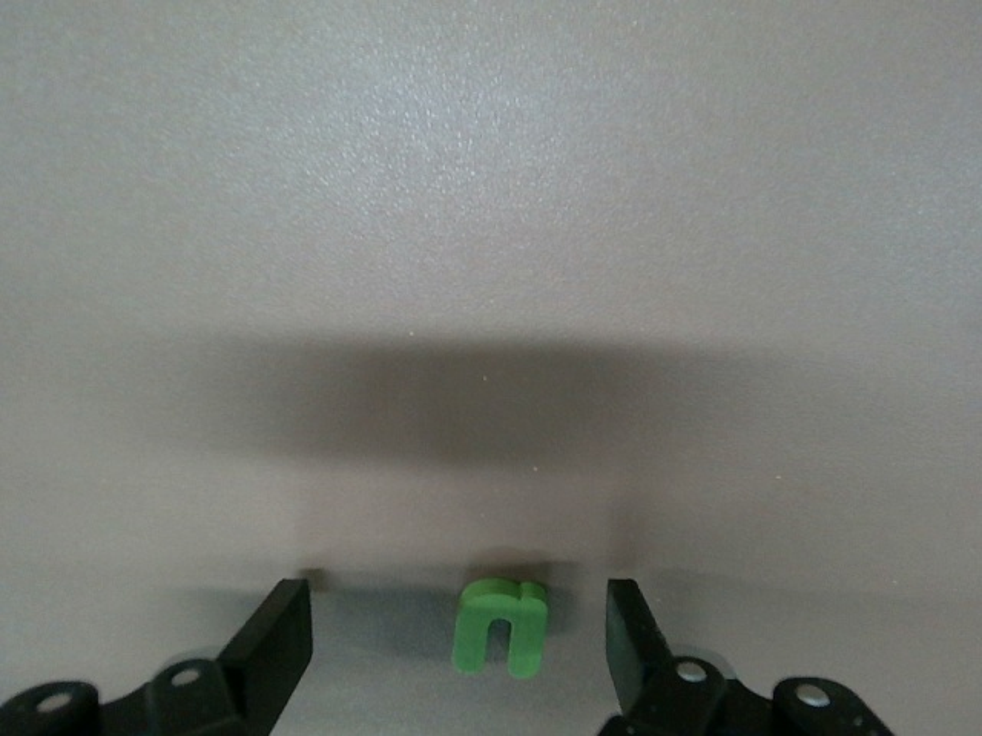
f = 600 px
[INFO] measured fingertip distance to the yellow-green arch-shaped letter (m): 0.018
